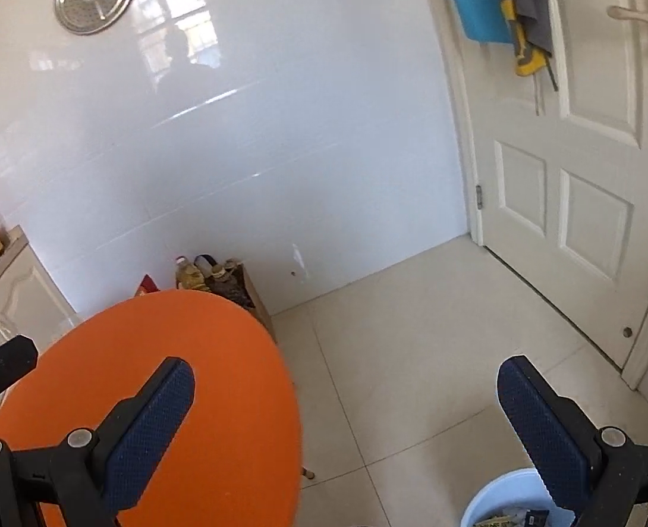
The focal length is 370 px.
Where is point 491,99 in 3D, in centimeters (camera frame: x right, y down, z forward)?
(53.8, -52.8, 100.7)

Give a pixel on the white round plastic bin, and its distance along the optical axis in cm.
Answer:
[471,517], 52.8 cm

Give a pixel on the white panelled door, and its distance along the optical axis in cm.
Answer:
(590, 160), 71.5 cm

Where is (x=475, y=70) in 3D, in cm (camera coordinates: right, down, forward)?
(49.1, -63.3, 100.8)

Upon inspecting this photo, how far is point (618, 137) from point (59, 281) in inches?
74.38

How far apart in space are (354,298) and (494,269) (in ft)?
1.920

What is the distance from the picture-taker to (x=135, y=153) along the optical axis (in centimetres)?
108.0

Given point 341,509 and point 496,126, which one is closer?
point 341,509

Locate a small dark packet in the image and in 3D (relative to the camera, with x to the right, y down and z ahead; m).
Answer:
[536, 520], at (0.467, 0.588, 0.569)

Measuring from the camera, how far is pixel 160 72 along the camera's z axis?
38.19 inches

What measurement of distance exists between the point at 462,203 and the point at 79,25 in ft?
5.429

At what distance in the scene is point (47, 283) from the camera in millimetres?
1160

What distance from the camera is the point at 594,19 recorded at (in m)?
0.486

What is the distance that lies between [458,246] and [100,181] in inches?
57.86

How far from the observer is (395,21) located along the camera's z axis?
1.054 metres

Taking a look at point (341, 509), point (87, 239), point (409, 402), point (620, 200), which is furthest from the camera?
point (87, 239)

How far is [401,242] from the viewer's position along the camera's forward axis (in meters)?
1.531

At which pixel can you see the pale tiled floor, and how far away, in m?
[411,326], 1.275 m

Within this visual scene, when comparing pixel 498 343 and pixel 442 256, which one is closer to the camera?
pixel 498 343

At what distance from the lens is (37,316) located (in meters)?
1.034

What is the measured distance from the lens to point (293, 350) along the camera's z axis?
134.8cm
